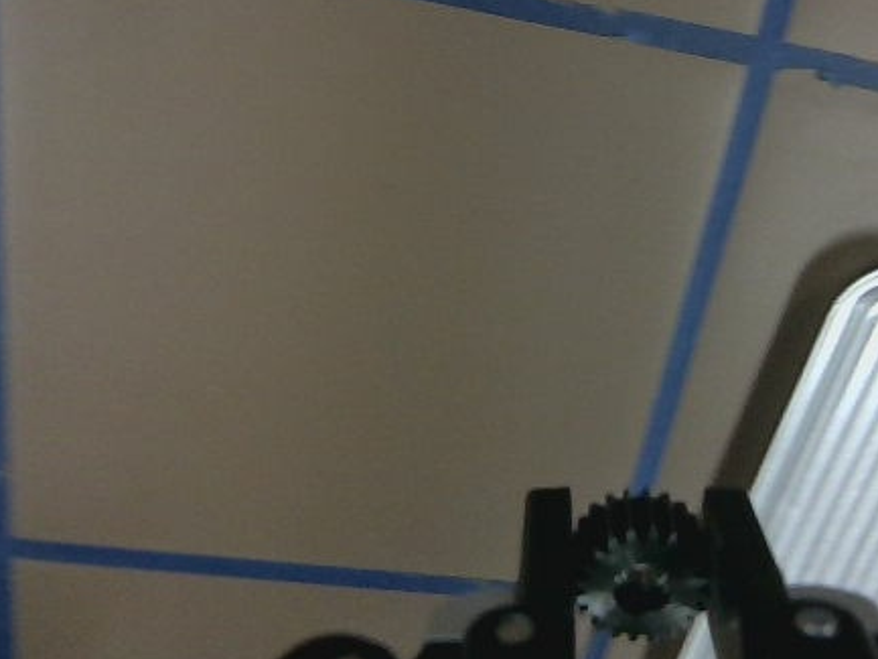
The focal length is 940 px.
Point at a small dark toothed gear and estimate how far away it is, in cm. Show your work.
Location: (641, 554)
Opposite edges: (639, 495), (644, 637)
Apparent span = √((644 - 639)² + (637 - 495)²) = 142 px
Real span ≈ 1.9 cm
Depth = focal length · real span / apparent span = 940 · 1.9 / 142 = 12.6 cm
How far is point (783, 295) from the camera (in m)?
0.36
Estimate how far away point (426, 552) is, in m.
0.39
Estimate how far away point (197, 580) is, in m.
0.38
